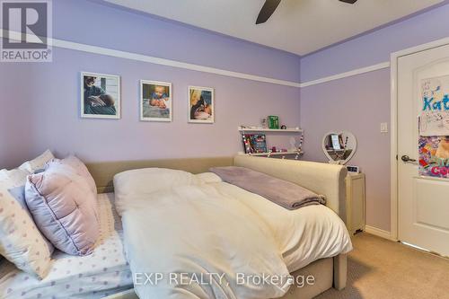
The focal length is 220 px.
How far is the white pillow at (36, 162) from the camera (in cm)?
155.6
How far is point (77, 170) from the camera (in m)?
1.66
